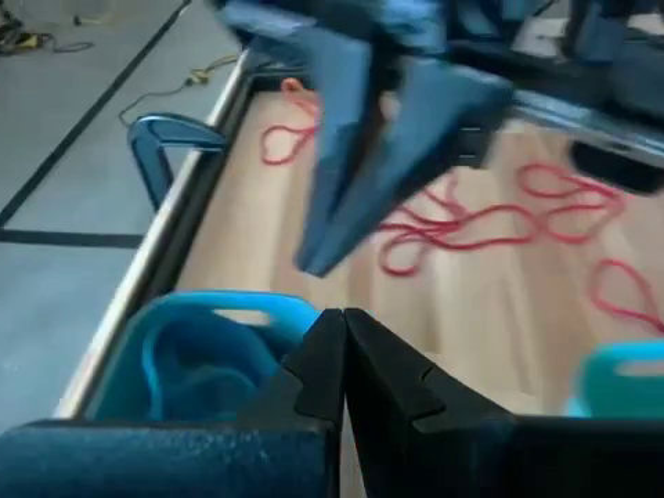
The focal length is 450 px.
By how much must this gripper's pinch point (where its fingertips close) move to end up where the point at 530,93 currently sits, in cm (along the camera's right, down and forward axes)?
(5.8, -6.8, 3.2)

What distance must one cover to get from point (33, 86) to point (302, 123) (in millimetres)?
2798

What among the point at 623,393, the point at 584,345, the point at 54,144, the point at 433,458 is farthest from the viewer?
the point at 54,144

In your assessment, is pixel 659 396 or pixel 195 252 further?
pixel 195 252

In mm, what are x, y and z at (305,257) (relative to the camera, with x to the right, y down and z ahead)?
(-10, 3, 156)

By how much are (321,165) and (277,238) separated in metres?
0.20

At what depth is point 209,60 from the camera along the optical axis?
8.591 ft

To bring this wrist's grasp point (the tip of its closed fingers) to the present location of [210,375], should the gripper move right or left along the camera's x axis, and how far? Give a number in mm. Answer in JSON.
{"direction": "left", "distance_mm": 66}

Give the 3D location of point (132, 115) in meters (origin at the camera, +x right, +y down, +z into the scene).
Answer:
(-1.017, -0.678, 2.217)

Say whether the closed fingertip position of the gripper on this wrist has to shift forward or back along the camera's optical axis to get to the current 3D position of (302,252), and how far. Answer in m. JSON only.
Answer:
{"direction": "forward", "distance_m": 0.047}

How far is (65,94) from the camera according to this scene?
95.47 inches

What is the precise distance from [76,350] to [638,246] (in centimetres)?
139.4

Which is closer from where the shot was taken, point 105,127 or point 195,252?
point 195,252

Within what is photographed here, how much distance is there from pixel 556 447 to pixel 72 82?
3077mm

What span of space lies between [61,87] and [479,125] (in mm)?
2975

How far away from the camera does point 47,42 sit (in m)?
2.97

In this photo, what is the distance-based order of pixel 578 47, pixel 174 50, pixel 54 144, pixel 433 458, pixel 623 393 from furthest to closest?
pixel 174 50, pixel 54 144, pixel 578 47, pixel 623 393, pixel 433 458

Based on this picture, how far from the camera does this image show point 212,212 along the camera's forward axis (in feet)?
1.23

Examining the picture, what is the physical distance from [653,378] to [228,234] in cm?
28.1

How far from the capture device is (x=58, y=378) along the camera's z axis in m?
1.22

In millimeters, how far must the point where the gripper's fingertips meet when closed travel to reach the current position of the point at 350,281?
207

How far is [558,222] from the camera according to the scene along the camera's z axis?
34.8 centimetres

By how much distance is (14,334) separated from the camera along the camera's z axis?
1328 mm

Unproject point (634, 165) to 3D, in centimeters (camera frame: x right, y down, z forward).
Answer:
(10.2, -2.8, 15.7)

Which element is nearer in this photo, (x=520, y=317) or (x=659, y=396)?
(x=659, y=396)

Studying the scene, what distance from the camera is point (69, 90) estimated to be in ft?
8.03

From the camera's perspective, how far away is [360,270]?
324 mm
